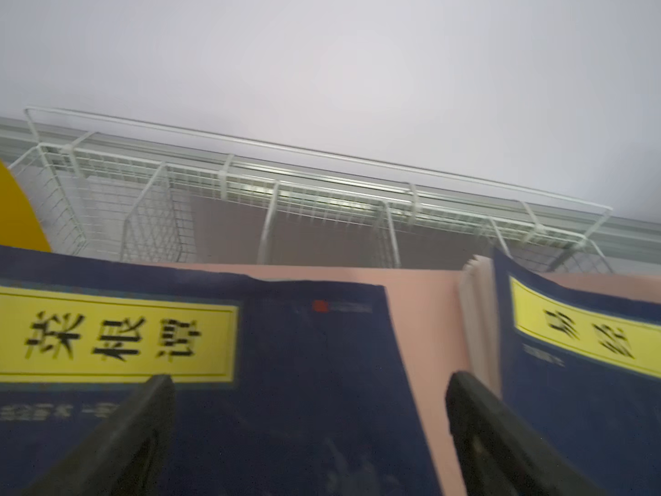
side offset the yellow label at pixel (48, 337): Left 0.10 m
the yellow label at pixel (48, 337) camera depth: 0.12 m
